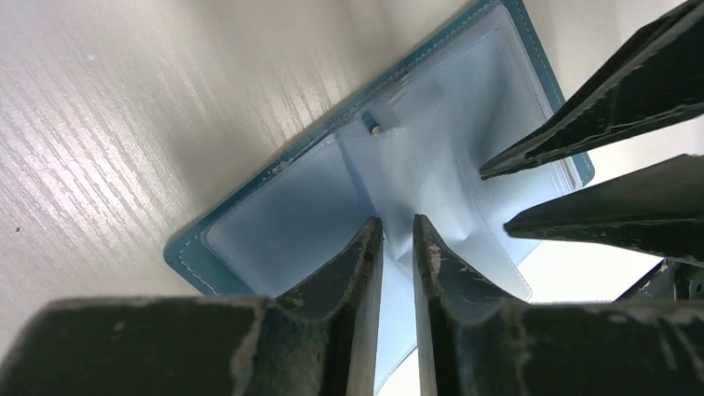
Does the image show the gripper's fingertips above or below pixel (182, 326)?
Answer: above
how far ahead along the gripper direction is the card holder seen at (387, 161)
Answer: 1.8 cm
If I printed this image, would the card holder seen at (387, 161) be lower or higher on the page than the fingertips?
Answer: higher
